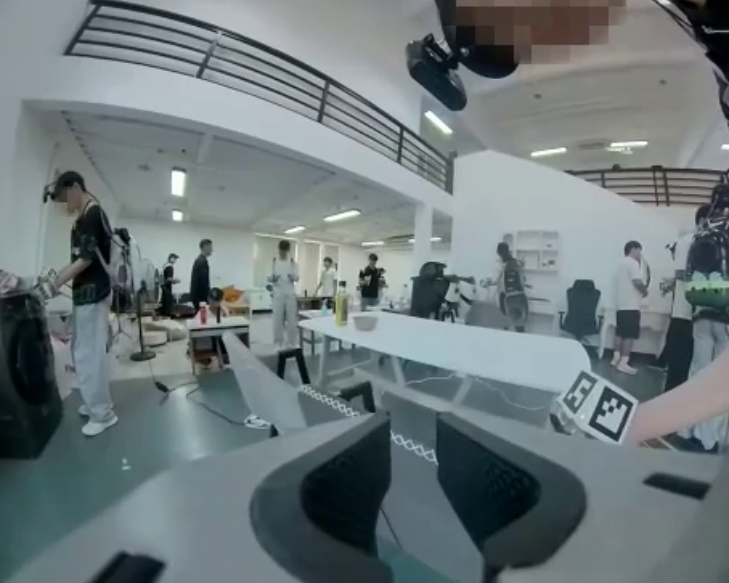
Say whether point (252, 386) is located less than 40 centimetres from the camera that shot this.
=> no
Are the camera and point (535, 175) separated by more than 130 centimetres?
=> yes
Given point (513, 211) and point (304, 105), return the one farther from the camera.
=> Point (513, 211) is deeper.
